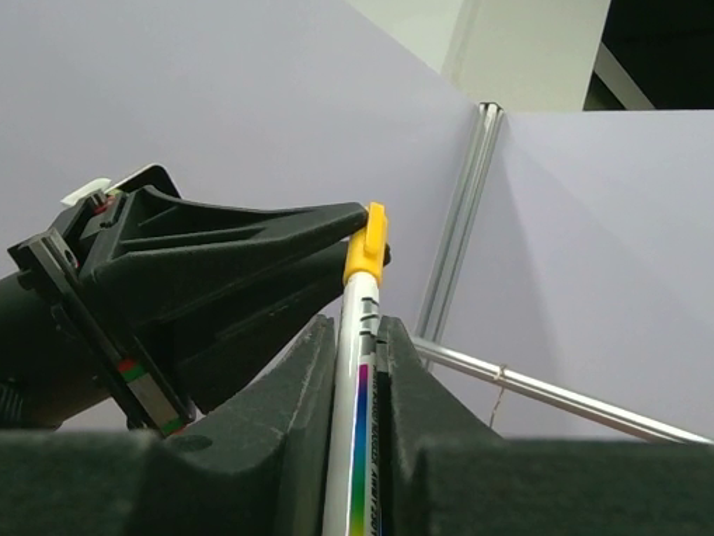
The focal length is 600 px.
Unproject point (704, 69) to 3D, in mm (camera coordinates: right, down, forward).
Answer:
(1720, -980, 2860)

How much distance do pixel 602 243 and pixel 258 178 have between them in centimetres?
46.5

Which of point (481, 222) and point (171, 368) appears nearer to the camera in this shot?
point (171, 368)

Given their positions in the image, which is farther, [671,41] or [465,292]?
[671,41]

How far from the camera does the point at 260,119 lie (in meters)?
0.717

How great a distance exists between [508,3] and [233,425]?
5.011 feet

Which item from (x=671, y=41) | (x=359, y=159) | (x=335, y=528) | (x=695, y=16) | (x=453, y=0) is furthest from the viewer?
(x=671, y=41)

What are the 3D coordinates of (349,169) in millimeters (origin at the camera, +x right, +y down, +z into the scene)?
(-9, -134, 816)

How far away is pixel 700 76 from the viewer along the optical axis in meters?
2.931

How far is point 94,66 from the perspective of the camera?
58.8cm

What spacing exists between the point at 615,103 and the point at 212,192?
2.893 m

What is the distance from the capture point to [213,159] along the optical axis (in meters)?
0.683

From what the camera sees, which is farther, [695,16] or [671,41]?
[671,41]

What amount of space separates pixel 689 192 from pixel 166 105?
63.5 cm

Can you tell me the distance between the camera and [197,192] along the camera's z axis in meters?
0.673

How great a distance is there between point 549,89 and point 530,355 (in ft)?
3.169

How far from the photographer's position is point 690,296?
70.9 centimetres

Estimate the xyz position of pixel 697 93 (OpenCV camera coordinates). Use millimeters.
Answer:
(1795, -919, 3053)

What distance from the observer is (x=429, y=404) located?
90mm

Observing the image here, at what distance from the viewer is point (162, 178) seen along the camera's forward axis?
0.984 feet

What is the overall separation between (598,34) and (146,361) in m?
1.830

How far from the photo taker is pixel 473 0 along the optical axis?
1.328m

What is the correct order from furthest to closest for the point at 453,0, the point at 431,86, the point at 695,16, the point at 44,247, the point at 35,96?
the point at 695,16
the point at 453,0
the point at 431,86
the point at 35,96
the point at 44,247
